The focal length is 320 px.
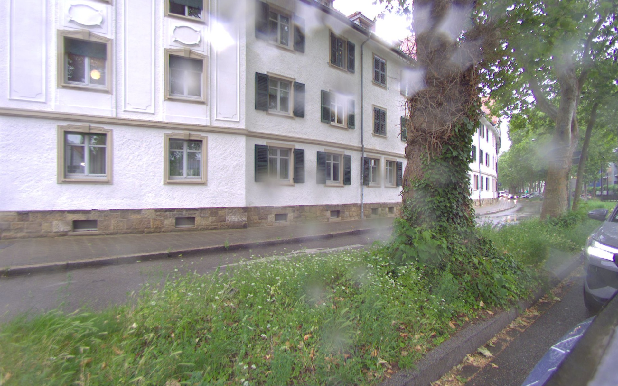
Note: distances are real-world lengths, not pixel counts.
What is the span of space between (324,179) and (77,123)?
10.1 metres

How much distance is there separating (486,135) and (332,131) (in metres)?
30.4

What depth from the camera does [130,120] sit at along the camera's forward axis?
36.4ft

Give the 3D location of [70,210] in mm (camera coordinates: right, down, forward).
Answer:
(-7620, 649, 10381)

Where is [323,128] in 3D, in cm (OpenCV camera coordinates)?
(92, -288, 1574)

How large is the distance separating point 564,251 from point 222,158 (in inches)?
418

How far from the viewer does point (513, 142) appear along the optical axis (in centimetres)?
6844

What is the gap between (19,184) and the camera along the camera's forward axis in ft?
32.6

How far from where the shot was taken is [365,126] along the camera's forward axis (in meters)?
18.1

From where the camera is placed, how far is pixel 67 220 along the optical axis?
10.4 meters

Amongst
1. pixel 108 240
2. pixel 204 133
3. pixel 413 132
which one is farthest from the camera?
pixel 204 133

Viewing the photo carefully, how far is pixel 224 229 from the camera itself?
12322mm

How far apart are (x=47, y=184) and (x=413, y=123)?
11.3 m

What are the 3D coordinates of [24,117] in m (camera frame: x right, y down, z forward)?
(-8.73, -2.15, 9.96)

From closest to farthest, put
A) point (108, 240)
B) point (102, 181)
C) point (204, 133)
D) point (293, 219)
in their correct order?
point (108, 240), point (102, 181), point (204, 133), point (293, 219)

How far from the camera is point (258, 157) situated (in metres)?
13.4

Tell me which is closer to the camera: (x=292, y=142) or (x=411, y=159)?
(x=411, y=159)

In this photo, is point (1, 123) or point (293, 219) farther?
point (293, 219)

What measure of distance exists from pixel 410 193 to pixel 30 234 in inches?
450

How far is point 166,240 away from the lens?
9715 mm

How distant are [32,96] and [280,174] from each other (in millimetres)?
8890

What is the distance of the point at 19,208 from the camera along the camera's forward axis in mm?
9931

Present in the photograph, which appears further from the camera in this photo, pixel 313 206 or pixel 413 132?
pixel 313 206
